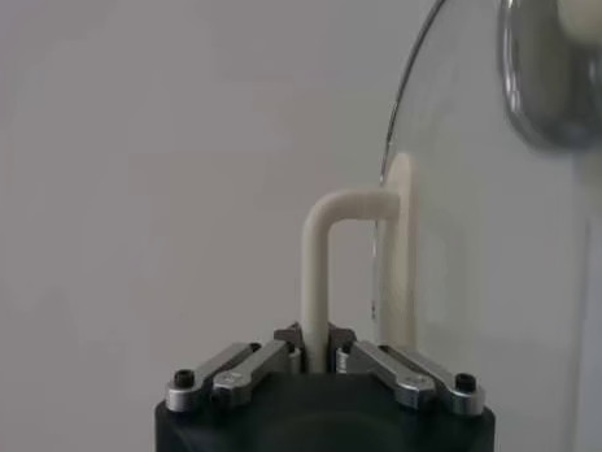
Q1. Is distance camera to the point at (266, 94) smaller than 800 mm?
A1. yes

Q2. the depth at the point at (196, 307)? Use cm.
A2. It's about 56.7 cm away.

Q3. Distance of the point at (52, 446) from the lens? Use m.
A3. The camera is 0.567 m from the point at (52, 446).

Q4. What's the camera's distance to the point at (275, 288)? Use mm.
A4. Close to 568 mm.

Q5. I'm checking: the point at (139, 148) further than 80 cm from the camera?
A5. no

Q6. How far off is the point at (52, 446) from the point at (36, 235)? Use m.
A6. Around 0.285 m, point to point.

